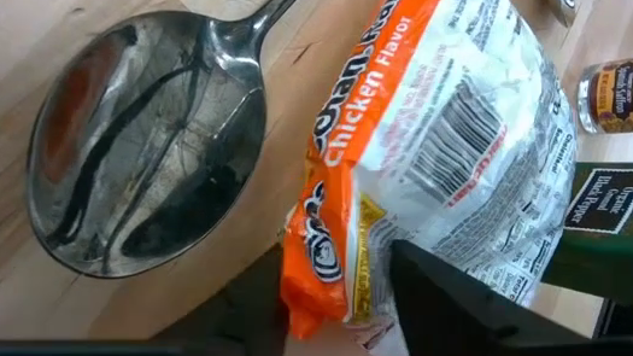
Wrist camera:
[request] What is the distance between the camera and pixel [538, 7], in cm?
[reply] 19.4 cm
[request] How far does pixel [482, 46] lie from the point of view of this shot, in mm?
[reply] 104 mm
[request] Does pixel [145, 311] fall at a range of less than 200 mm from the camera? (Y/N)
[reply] Y
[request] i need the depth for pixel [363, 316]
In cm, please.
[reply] 8.6 cm
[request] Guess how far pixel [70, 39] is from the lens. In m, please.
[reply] 0.084 m
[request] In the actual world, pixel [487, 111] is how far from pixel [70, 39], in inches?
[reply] 4.0 in
